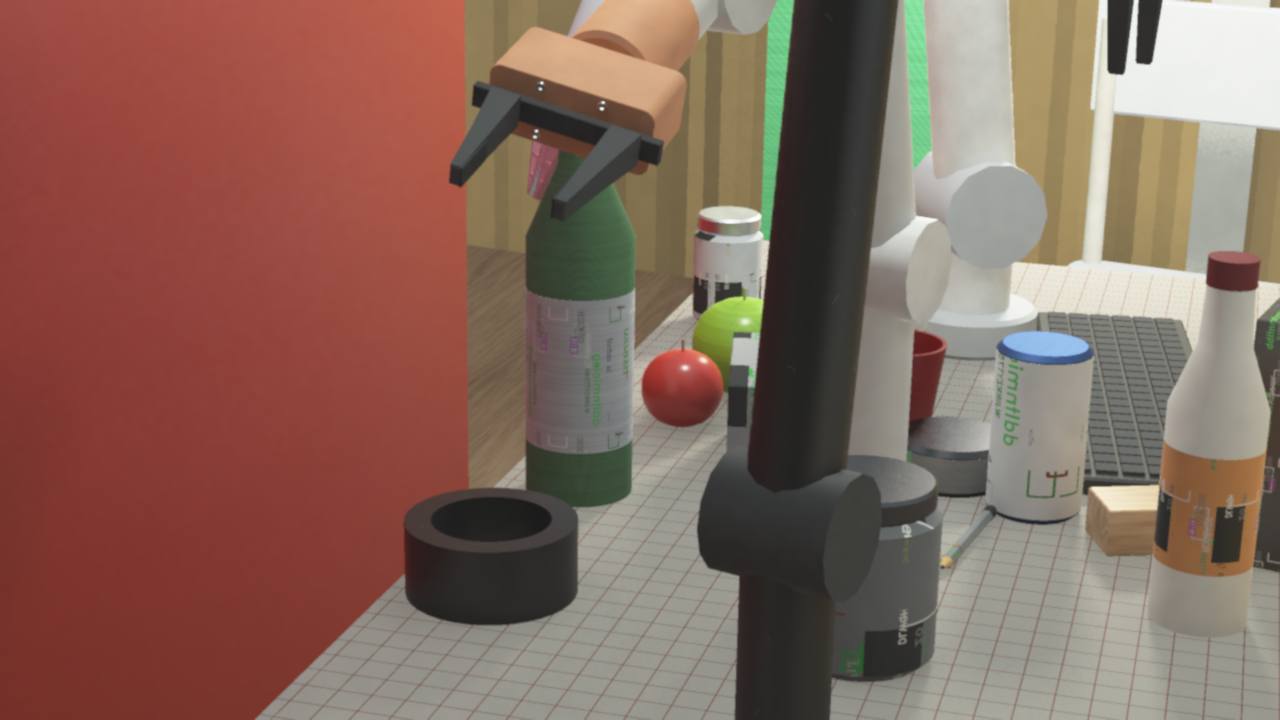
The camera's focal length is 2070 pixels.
Estimate the distance from the camera to the can located at [951, 453].
Answer:
I'd estimate 4.8 ft.
Relative to the camera, is the jar located at [726, 256] farther off than the point at [1202, 325]? (Y/N)
Answer:
Y
Is the point at [827, 288] less than 4.6 ft from the camera? (Y/N)
Answer:
Y
